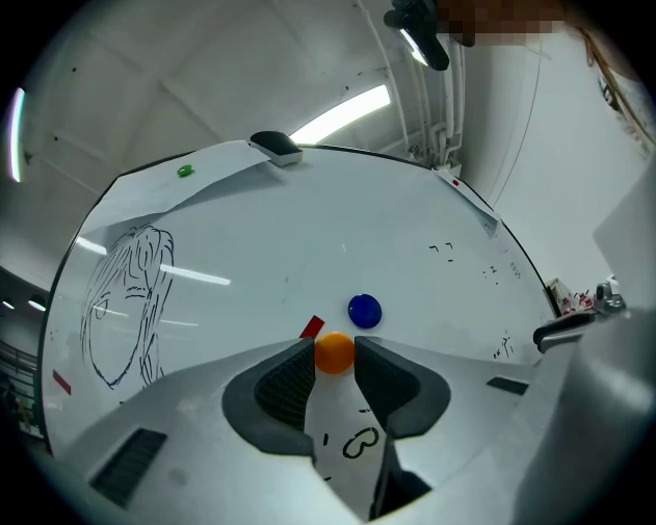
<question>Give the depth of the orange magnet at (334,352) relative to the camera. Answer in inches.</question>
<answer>4.1 inches</answer>
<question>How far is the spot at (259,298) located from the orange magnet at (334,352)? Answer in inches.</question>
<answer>2.8 inches</answer>
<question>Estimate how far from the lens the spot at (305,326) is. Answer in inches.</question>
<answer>4.6 inches</answer>
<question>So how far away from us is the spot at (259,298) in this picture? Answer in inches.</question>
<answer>4.8 inches</answer>
